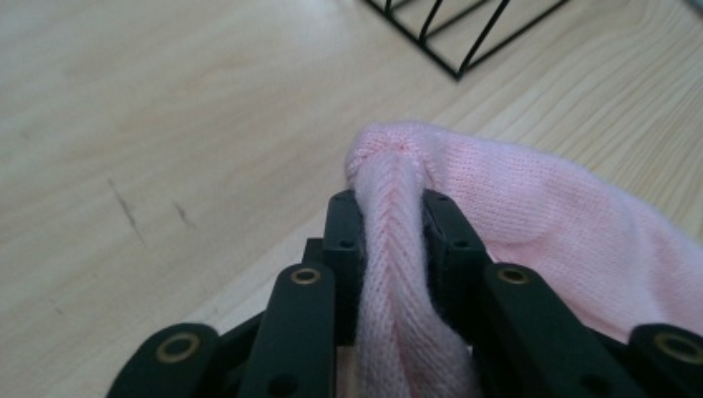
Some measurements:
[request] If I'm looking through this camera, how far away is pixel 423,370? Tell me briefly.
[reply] Depth: 0.076 meters.
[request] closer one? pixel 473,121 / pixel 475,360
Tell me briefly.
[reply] Pixel 475,360 is in front.
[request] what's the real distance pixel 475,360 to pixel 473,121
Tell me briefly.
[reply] That's roughly 0.145 meters.
